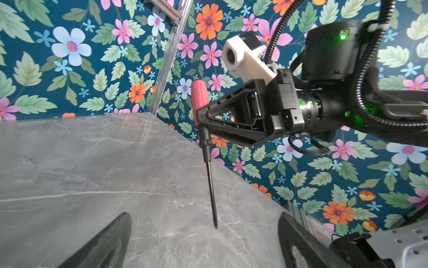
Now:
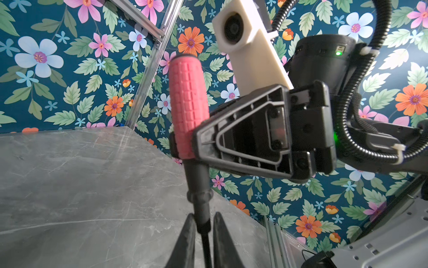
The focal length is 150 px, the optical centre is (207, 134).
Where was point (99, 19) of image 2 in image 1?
[119, 5]
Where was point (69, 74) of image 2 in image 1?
[97, 61]
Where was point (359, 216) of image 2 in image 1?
[402, 204]
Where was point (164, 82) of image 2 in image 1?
[183, 66]
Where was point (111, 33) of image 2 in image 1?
[131, 18]
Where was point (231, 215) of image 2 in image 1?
[253, 197]
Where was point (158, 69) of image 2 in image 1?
[177, 53]
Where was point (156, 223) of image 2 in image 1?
[179, 199]
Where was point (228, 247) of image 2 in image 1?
on the gripper
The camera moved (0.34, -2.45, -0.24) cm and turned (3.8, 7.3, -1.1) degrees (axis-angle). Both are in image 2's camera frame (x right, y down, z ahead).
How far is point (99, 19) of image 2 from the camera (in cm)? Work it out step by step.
In image 1: (119, 5)
Lens distortion: small, but non-square pixels can throw off triangulation
Estimated depth ≈ 43.0 cm
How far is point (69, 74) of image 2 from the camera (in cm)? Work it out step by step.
In image 1: (97, 61)
Lens distortion: small, but non-square pixels can throw off triangulation
Estimated depth ≈ 43.0 cm
